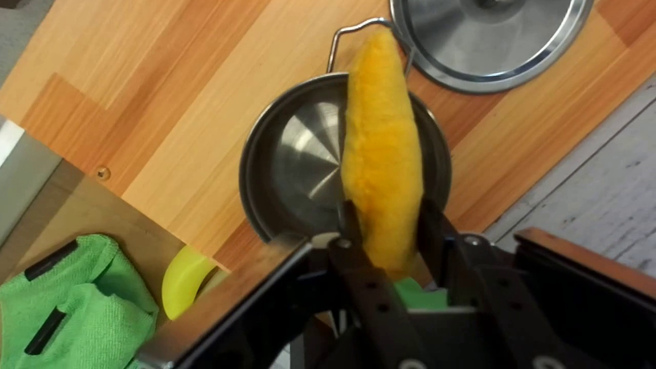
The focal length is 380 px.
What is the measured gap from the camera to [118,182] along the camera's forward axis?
0.661 ft

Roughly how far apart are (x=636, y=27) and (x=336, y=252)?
7.42 inches

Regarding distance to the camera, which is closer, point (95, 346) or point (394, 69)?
point (394, 69)

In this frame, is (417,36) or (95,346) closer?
(417,36)

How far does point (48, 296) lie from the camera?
0.302 meters

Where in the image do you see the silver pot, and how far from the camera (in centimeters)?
(246,169), 18.6 centimeters

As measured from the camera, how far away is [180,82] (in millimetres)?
186

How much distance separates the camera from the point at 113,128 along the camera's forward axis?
0.193 meters

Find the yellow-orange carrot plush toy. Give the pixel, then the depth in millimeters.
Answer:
(382,127), 152 millimeters

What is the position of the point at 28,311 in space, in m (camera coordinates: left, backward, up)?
(0.244, -0.306, -0.102)

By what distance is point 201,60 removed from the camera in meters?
0.184

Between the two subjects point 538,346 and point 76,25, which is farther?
point 76,25

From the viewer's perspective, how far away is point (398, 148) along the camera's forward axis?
15.1 centimetres

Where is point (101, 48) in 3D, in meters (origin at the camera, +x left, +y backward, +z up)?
(0.110, -0.181, 0.066)

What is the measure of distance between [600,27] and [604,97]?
0.035 m

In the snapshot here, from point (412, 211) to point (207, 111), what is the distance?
0.372 ft

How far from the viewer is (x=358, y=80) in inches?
6.24

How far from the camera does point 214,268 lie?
12.20 inches

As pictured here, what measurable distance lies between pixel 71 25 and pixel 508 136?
0.224m
